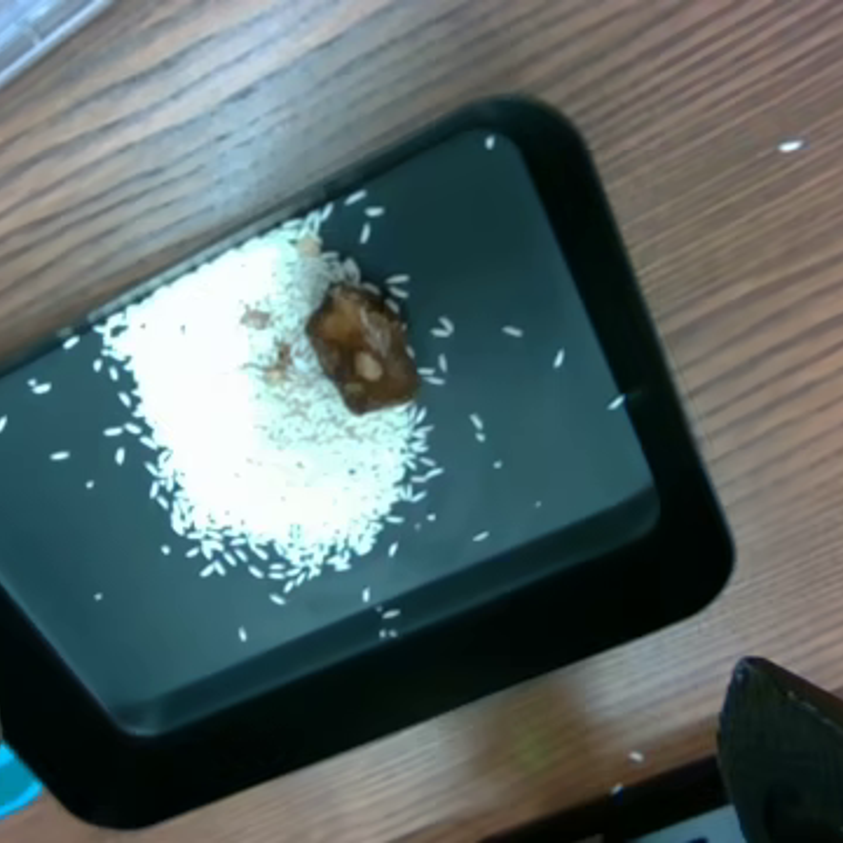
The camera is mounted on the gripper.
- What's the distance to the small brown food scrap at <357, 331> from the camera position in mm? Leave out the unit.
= 243
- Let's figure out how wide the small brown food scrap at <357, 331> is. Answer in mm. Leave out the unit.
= 28
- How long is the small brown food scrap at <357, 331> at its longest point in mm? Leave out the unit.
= 41
